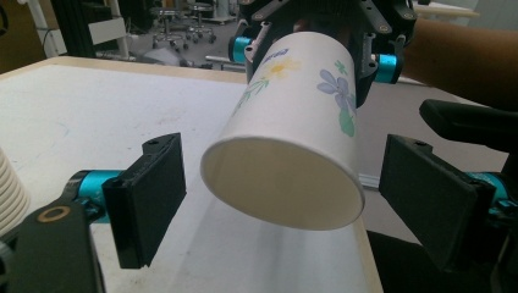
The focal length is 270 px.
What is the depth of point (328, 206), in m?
0.101
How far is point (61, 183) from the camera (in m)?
0.231
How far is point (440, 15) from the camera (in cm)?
226.8
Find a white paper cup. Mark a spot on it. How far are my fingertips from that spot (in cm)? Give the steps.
Where the fingertips would meet: pixel (281, 163), depth ≈ 11.4 cm
White paper cup: pixel (286, 111), depth ≈ 9.3 cm
Forward = object depth − fingertip depth = 9.3 − 11.4 = -2.1 cm
Right of the fingertips ≈ 0.0 cm
Down from the fingertips ≈ -2.0 cm
Straight-line distance = √(forward² + right² + down²) = √((-2.1)² + 0.0² + (-2.0)²) = 2.9 cm
